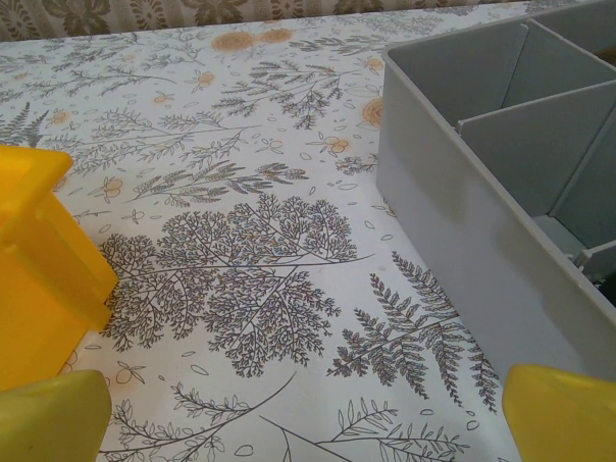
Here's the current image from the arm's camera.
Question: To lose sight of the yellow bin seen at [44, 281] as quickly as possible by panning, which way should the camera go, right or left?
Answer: right

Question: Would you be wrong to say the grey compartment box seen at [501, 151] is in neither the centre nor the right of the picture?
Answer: yes

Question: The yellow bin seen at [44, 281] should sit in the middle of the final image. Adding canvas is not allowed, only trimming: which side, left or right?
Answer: right

